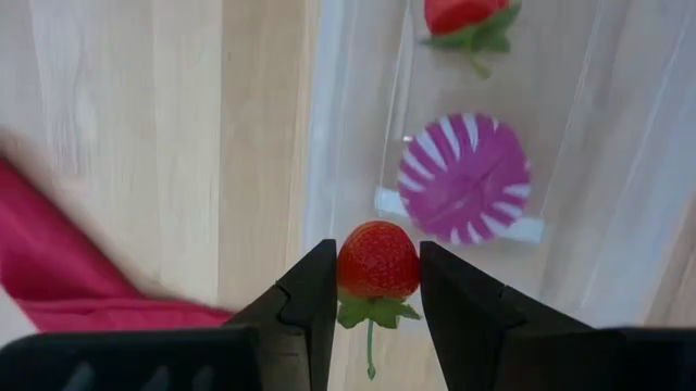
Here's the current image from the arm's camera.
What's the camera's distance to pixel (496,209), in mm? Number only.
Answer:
132
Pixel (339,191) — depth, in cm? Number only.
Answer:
19.2
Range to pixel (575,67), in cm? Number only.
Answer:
14.9
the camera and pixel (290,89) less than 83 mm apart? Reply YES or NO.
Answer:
NO
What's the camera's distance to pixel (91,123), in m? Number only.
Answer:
0.229
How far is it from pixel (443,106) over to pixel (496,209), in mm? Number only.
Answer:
60
